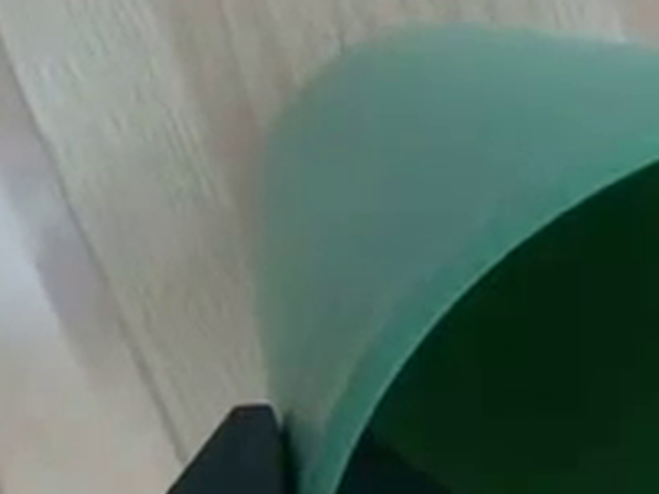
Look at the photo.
- Please verify whether the lens is less than 50 centimeters from point [144, 69]. (Y/N)
- Y.
- distance from camera to point [27, 394]?
- Approximately 36.1 centimeters.
- Estimate the camera's range to point [550, 398].
- Approximately 18.5 centimeters.
- Tell me which of point [624, 144] and point [589, 258] is more distant from the lens.
- Point [589, 258].
- Could you estimate how far point [134, 73] is from the camera?
- Approximately 21.2 centimeters.
- Tell me the distance between the camera and point [248, 30].
- Approximately 21.3 centimeters.
- Find the distance between point [589, 258] and point [624, 144].
- Approximately 11.1 centimeters.
